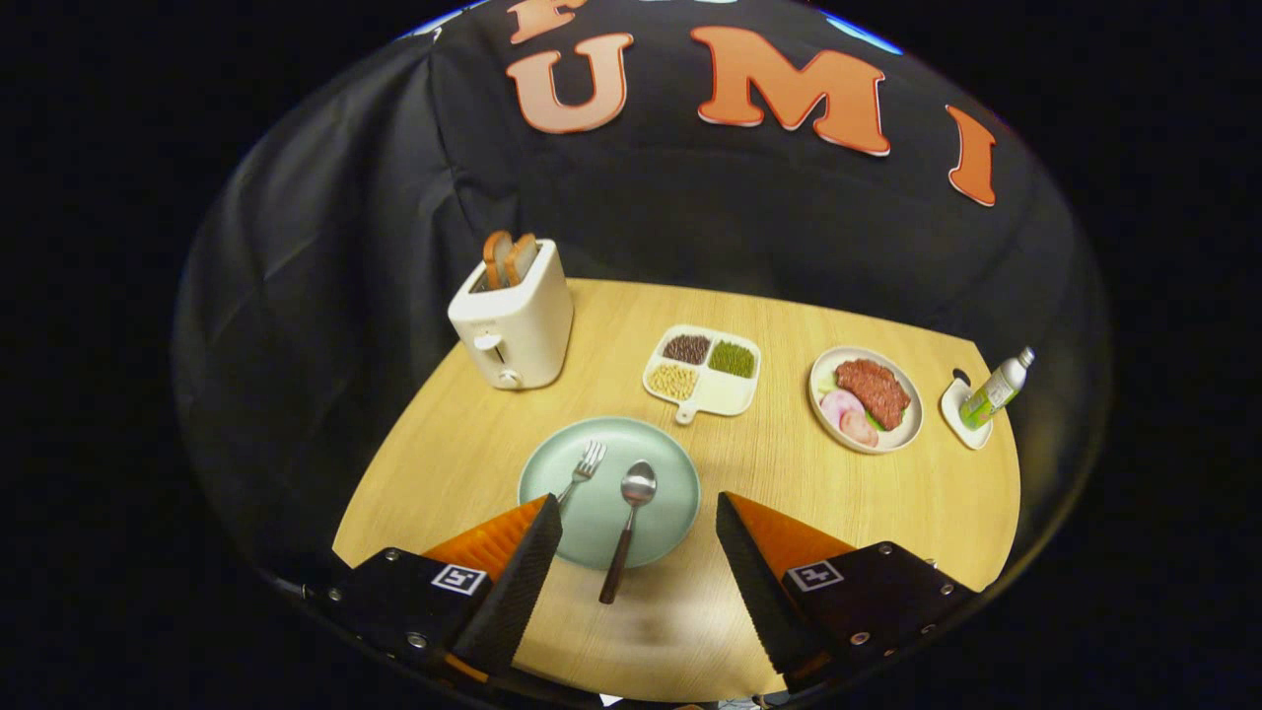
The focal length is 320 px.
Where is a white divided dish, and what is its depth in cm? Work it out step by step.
Location: (721, 390)
Opposite edges: (646, 365), (756, 389)
Size in pixels = sqrt((756 - 646)**2 + (389 - 365)**2) = 113 px
True size ~ 16.4 cm
Distance from the camera = focal length * true size / size in pixels = 320 * 16.4 / 113 = 46.4 cm
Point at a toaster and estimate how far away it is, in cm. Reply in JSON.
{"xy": [510, 321], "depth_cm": 35.3}
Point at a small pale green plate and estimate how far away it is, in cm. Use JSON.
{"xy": [594, 514], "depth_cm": 32.5}
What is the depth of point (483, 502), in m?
0.336
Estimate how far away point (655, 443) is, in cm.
37.6
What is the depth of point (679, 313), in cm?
59.8
